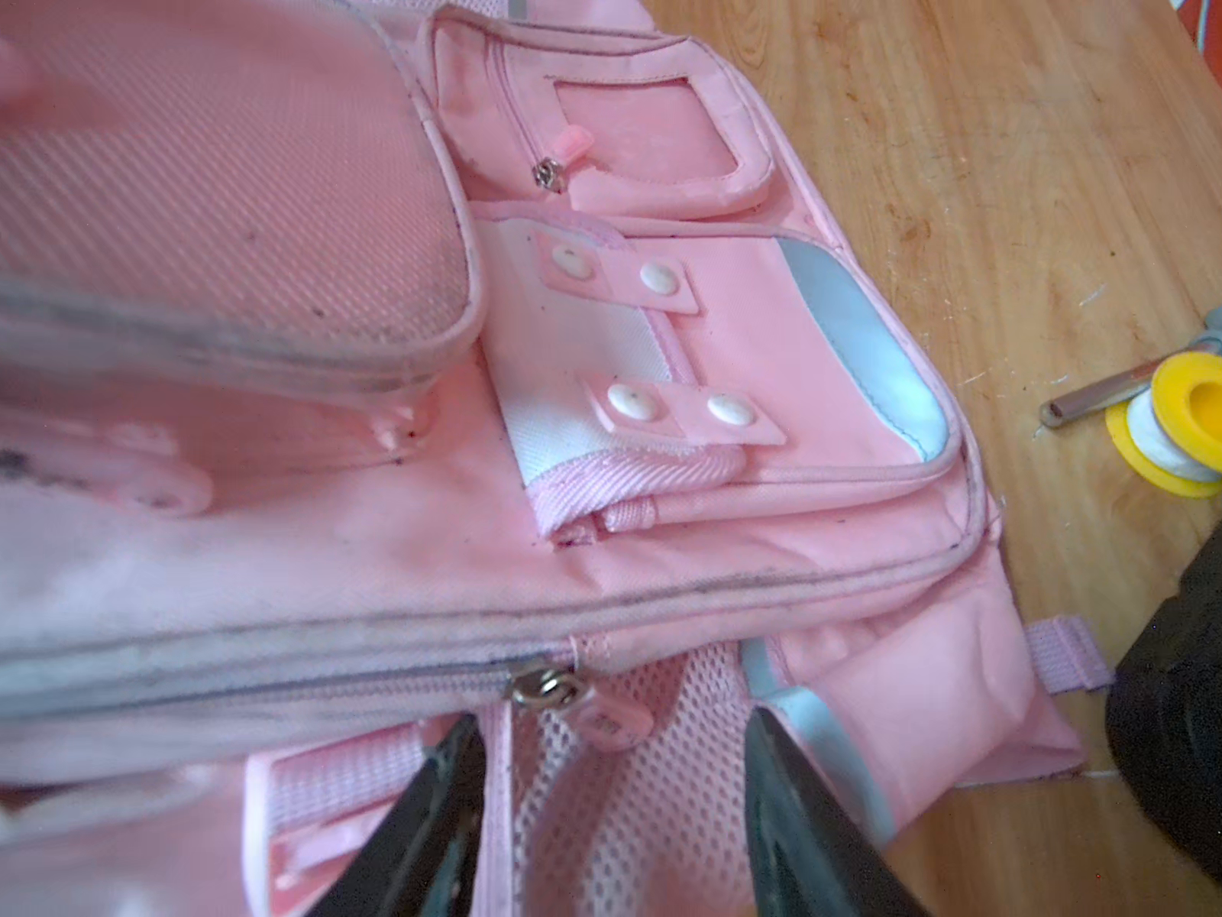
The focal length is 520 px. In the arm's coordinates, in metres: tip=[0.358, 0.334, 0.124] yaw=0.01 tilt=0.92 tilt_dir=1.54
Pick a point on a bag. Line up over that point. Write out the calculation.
Bag: pixel (678, 523)
Spot straight below the gripper: (603, 732)
Gap right in the image ≈ 0.018 m
Gap up in the image ≈ 0.044 m
Image right, in the arm's axes = (cos(yaw), sin(yaw)) = (cos(0.01), sin(0.01)) = (1.000, 0.010)
Image up, in the arm's axes = (-sin(yaw), cos(yaw)) = (-0.010, 1.000)
Move = gap right × image right + gap up × image up = 0.018 × (1.000, 0.010) + 0.044 × (-0.010, 1.000) = (0.018, 0.044) m
Goal = tip + move = (0.358, 0.334) + (0.018, 0.044) = (0.376, 0.378) m
Length of the move = √(0.018² + 0.044²) = 0.048 m
Lined up to begin with (within 0.02 m)? 0.048 ≥ 0.02, so no
